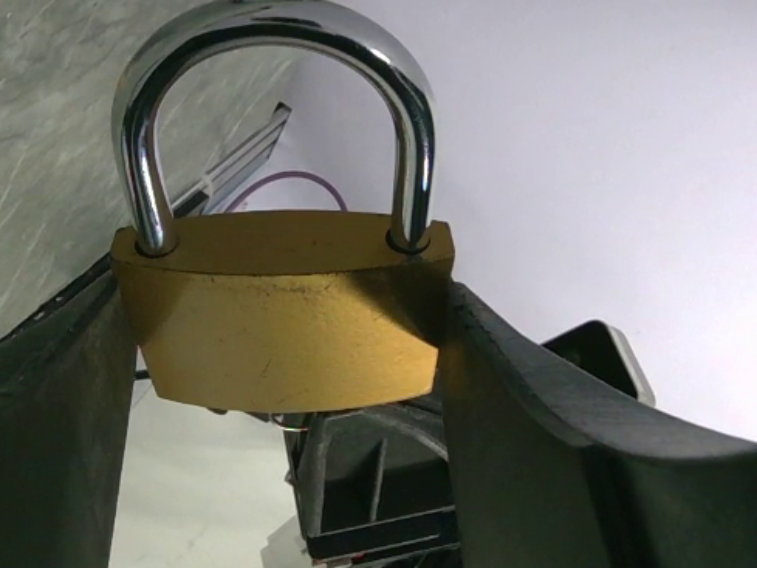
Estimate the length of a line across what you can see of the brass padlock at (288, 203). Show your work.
Physical size ≈ 5.2 cm
Endpoints: (132, 203), (428, 203)
Size in pixels = 428 - 132 = 296 px
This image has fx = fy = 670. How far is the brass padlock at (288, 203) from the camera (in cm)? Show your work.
Distance from the camera = focal length * physical size / size in pixels = 670 * 5.2 / 296 = 11.8 cm
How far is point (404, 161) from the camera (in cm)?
11.5
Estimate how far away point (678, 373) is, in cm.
74.2
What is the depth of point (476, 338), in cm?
10.9
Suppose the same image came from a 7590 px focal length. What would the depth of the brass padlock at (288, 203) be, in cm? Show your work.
Distance from the camera = focal length * physical size / size in pixels = 7590 * 5.2 / 296 = 133.3 cm
